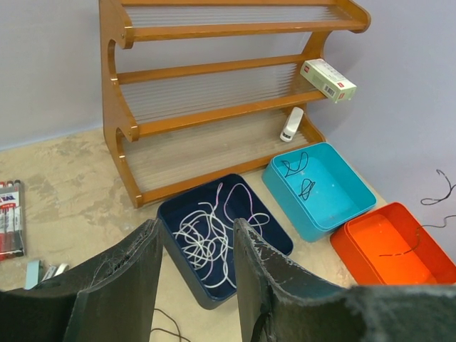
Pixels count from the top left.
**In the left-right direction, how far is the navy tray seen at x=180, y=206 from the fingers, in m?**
0.053 m left.

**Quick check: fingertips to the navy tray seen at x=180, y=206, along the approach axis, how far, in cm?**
26.2 cm.

